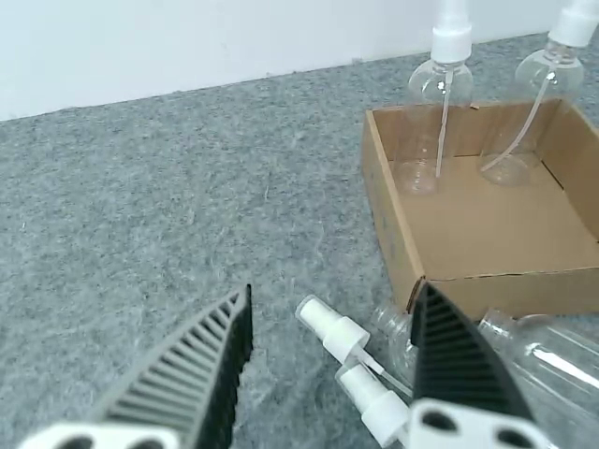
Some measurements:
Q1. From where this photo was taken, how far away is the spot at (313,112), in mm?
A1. About 406 millimeters.

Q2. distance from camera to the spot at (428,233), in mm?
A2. It's about 298 millimeters away.

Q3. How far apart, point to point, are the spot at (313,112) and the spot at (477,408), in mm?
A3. About 356 millimeters.

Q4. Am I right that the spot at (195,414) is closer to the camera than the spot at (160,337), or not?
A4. yes

